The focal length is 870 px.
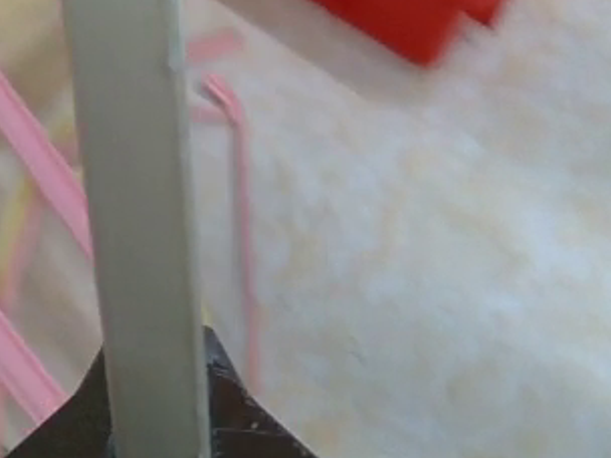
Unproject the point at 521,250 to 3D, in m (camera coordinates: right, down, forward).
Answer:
(0.102, 0.010, 0.442)

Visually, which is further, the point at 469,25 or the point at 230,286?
the point at 469,25

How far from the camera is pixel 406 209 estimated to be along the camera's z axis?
1.454ft

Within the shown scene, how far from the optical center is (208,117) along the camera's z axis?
44.9 cm

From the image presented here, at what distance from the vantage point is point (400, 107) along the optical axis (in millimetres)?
471

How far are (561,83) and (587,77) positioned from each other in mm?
16

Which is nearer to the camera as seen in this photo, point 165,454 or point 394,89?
point 165,454

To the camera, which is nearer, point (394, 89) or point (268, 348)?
point (268, 348)

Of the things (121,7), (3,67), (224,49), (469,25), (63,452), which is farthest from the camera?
(469,25)

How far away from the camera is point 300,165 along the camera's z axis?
0.445 meters

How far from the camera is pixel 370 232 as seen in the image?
43.3 cm

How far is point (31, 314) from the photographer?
1.262ft

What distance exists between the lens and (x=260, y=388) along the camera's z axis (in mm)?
386

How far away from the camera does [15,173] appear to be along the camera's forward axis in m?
0.417

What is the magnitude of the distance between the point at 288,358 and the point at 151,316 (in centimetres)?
33.2

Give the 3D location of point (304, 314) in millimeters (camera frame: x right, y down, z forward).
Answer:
(-2, 39, 407)

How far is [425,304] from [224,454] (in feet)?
1.104

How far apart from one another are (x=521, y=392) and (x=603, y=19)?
0.771 ft

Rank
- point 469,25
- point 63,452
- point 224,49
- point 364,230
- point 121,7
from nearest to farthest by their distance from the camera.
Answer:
1. point 121,7
2. point 63,452
3. point 364,230
4. point 224,49
5. point 469,25

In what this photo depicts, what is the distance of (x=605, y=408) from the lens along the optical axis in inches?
16.16

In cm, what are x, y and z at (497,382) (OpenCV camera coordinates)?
(8.4, 6.9, 40.7)

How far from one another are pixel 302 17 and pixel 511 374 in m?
0.222

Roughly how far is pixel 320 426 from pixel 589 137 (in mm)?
217
